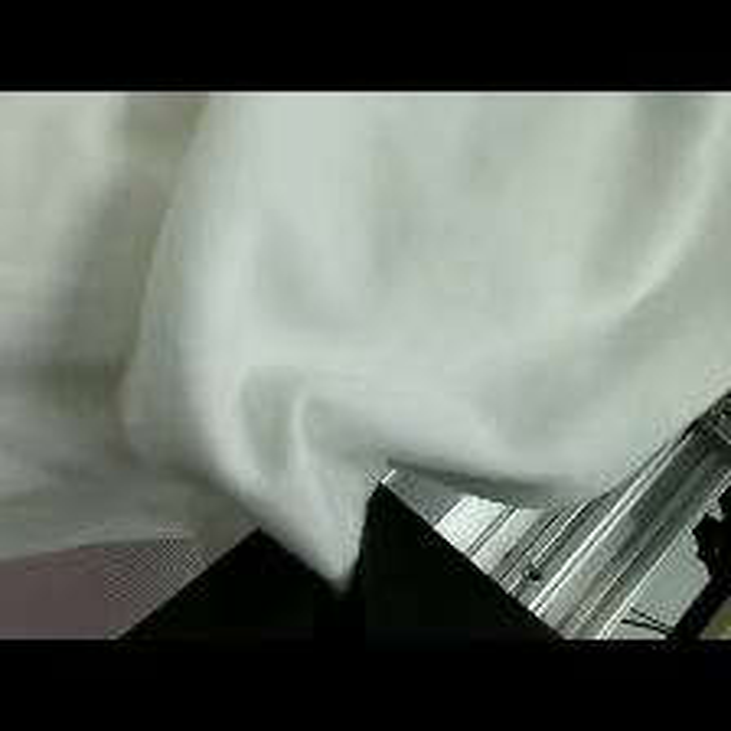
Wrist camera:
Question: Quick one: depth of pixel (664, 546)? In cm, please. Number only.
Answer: 50.6

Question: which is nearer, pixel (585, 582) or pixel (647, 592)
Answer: pixel (585, 582)

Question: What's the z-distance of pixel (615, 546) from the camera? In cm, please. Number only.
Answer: 44.4

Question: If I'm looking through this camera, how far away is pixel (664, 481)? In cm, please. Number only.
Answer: 44.4

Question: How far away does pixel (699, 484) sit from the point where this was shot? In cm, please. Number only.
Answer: 52.0

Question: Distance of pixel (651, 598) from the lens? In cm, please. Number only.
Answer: 52.9

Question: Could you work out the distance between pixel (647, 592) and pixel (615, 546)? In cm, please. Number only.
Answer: 10.4

